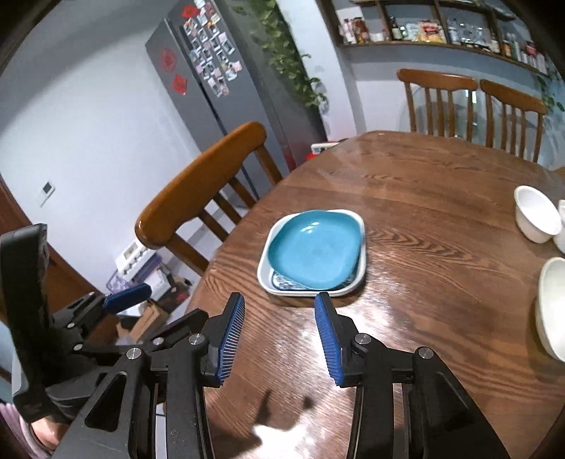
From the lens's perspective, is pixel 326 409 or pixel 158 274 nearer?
pixel 326 409

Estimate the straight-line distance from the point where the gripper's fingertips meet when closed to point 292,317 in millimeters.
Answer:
151

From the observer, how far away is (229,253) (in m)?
0.394

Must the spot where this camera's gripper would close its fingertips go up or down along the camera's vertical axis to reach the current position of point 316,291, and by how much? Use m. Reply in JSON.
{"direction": "down", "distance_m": 0.023}

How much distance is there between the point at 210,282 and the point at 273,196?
8.98 inches

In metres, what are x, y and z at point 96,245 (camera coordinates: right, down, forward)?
(-1.380, 0.028, 1.206)

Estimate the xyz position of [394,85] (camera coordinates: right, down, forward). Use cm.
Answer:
(68.8, -93.6, 92.4)

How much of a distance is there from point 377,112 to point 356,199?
1.198m

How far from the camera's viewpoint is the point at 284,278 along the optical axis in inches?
11.78

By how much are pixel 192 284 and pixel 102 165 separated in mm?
1106

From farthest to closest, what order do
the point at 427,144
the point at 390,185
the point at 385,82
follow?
the point at 385,82
the point at 427,144
the point at 390,185

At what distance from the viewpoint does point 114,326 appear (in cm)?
120.5

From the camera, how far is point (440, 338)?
177 mm

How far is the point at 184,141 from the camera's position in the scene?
59.14 inches

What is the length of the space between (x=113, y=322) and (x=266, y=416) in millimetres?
1652

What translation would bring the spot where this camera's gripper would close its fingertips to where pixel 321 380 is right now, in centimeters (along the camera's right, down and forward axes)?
(4.3, 11.5, 7.1)

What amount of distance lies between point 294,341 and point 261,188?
136.6cm

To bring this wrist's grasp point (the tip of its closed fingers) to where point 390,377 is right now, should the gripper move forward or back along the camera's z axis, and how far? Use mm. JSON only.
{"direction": "back", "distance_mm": 73}

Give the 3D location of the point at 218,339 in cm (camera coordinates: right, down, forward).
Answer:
(-2.5, 4.0, 8.0)

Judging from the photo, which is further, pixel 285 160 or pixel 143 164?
pixel 143 164

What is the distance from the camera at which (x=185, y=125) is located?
1418 mm

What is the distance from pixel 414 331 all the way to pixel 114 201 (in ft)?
5.781

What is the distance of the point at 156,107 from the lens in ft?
4.002

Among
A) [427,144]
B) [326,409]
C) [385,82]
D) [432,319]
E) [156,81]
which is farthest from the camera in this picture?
[156,81]

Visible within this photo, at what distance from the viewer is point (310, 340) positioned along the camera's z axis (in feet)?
0.780

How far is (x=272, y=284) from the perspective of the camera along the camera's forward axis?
0.979 ft
